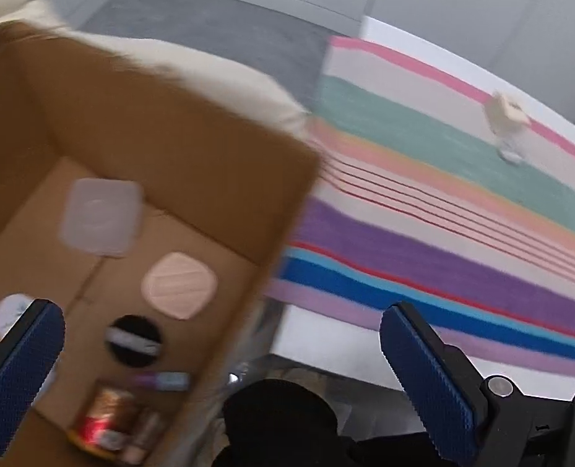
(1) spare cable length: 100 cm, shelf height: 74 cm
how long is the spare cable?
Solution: The spare cable is 100 cm long.
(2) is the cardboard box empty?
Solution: No, there are small items in it.
(3) Tell me by how much the striped cloth at (459, 211) is farther from the camera than the translucent square lid at (100, 216). Use cm.
Solution: 8.8 centimetres
(4) camera to pixel (156, 127) distance pls
Use cm.
Solution: 26.8 centimetres
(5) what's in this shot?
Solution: A cardboard box holding a few small items sits next to a multicolored striped cloth, with dark gripper parts along the bottom edge.
